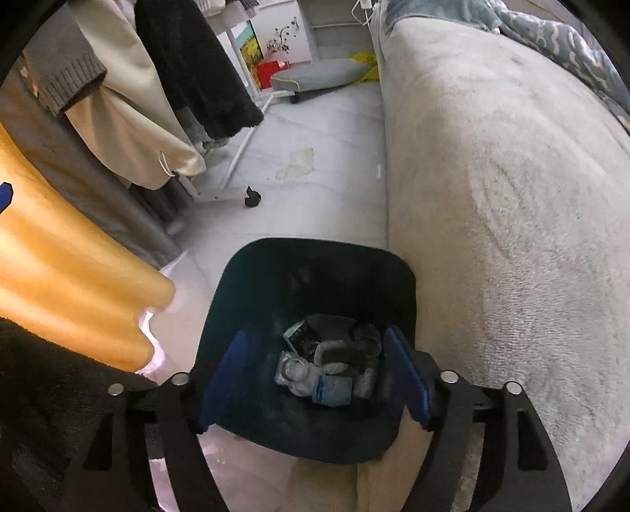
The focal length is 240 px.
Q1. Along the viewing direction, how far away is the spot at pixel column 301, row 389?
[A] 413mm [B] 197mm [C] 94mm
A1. A

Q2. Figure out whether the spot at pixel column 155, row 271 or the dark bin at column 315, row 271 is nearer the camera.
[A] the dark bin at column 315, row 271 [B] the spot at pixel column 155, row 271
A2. A

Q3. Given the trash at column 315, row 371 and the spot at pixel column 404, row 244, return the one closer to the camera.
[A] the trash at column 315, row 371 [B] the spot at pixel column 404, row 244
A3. B

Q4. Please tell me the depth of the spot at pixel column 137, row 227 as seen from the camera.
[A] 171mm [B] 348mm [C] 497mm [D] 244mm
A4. C

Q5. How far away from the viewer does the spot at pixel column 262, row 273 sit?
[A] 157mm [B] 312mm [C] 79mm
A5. B

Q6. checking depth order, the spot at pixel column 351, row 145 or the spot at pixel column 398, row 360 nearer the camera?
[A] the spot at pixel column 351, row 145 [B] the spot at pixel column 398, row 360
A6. B

